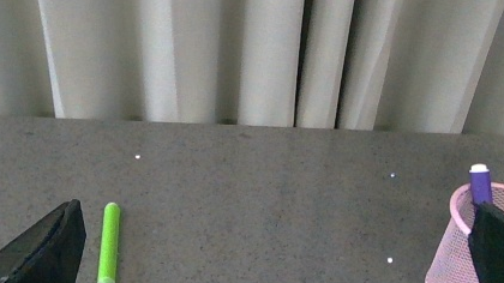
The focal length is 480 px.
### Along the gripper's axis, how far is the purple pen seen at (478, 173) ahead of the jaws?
Approximately 24.0 centimeters.

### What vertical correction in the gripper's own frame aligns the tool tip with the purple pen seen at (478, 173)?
16.3 centimeters down.

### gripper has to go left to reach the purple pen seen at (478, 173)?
Nope.

